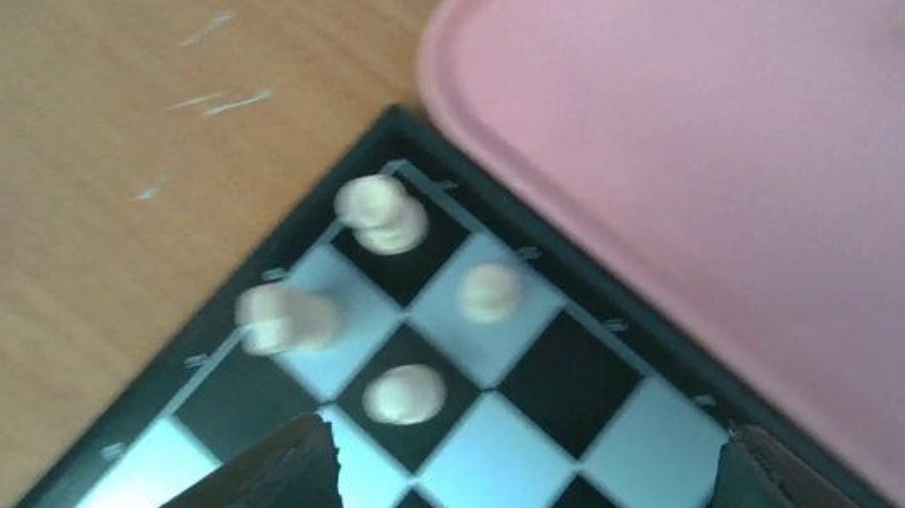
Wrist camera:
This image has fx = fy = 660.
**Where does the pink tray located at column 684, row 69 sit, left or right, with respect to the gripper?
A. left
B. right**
B

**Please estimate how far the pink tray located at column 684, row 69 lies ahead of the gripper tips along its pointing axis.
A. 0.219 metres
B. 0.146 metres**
B

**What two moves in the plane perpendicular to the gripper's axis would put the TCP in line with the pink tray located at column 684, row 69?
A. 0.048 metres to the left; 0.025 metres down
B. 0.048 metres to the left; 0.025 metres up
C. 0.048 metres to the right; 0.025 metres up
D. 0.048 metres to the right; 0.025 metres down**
C

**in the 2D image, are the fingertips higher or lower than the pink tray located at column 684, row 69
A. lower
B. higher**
A

